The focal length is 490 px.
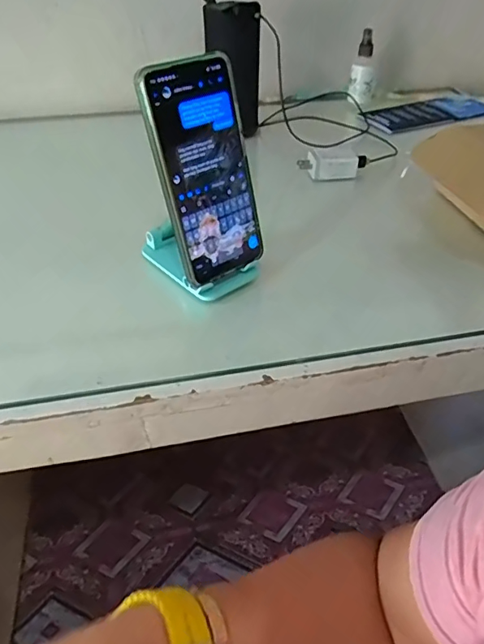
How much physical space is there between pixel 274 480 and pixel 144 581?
34.7cm

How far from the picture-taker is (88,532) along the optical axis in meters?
1.043

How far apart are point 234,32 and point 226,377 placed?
0.506 metres

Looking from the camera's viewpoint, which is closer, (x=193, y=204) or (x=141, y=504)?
(x=193, y=204)

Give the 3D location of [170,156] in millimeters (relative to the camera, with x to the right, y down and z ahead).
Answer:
(-53, -124, 365)

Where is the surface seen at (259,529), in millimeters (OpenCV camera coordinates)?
(37, 441, 1037)

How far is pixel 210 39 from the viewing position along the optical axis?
2.152ft

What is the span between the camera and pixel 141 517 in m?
1.062

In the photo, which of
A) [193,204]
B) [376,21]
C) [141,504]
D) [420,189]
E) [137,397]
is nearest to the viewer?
[137,397]

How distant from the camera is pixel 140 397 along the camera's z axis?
0.355 metres

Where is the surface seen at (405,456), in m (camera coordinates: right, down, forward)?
(0.390, 0.321, 1.163)

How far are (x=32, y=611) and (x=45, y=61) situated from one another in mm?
977

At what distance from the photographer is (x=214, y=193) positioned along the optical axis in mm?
398

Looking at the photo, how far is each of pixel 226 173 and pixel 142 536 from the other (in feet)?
2.871

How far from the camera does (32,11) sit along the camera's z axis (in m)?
0.727

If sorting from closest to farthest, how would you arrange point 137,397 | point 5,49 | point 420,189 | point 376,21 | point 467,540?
point 467,540
point 137,397
point 420,189
point 5,49
point 376,21

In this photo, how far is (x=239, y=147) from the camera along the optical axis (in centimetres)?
40.0

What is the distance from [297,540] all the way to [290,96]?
87.9 centimetres

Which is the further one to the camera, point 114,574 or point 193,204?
point 114,574

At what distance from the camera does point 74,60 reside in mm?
781

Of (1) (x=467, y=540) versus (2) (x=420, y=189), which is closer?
(1) (x=467, y=540)

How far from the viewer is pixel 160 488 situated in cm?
109.3

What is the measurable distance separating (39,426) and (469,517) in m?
0.278
